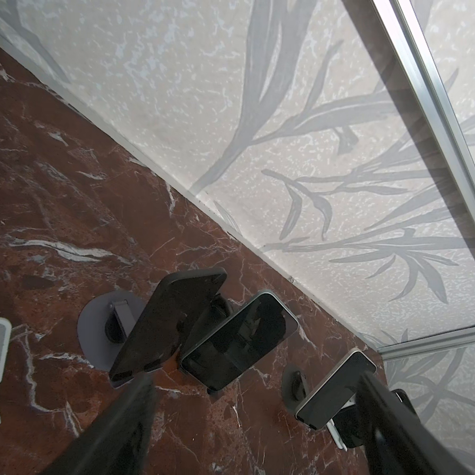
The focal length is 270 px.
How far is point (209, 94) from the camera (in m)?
0.40
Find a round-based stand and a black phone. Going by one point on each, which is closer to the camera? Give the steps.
Round-based stand: pixel (100, 350), depth ≈ 29.3 cm
Black phone: pixel (232, 347), depth ≈ 33.0 cm
Compare the depths: 29.3 < 33.0
Answer: round-based stand
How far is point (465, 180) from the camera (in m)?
0.42
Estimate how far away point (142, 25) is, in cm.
35.2
